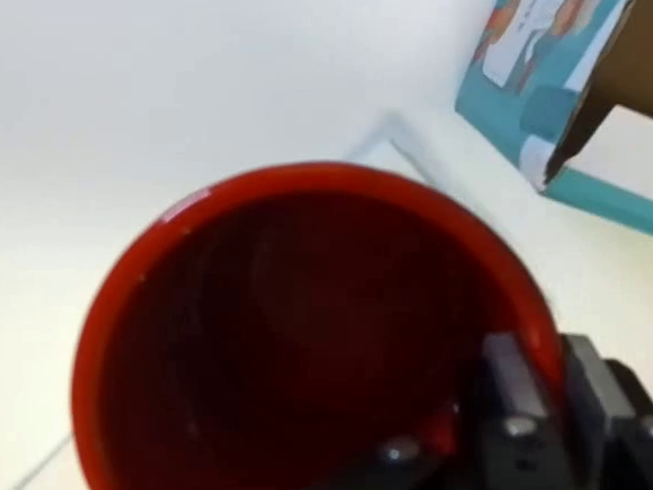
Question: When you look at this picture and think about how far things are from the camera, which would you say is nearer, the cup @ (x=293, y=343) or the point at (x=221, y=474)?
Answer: point at (x=221, y=474)

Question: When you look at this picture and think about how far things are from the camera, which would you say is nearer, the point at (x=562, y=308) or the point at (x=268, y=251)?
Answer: point at (x=268, y=251)

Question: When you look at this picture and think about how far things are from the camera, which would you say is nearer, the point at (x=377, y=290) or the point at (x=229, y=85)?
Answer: point at (x=377, y=290)

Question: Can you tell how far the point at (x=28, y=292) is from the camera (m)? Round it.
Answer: 0.47

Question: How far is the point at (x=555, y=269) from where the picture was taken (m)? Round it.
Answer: 0.47

